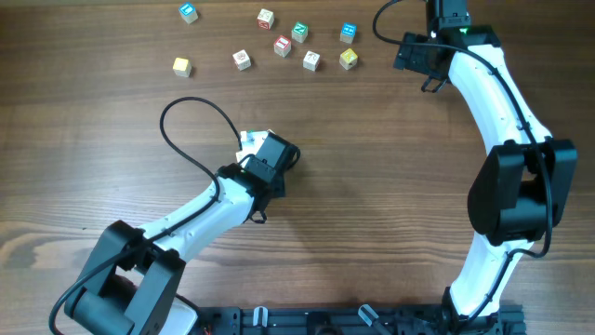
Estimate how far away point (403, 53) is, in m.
0.812
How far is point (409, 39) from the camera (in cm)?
80.6
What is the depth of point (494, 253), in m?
0.550
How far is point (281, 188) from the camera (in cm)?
81.1
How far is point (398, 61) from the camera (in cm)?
82.1
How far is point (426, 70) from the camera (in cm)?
78.7
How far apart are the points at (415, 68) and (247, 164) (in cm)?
36.5
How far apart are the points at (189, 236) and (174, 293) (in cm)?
6.4
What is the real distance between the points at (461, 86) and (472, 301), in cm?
32.0
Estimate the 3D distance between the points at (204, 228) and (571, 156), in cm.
42.5
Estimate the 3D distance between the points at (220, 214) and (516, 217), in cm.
36.0
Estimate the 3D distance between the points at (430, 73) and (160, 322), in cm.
61.8
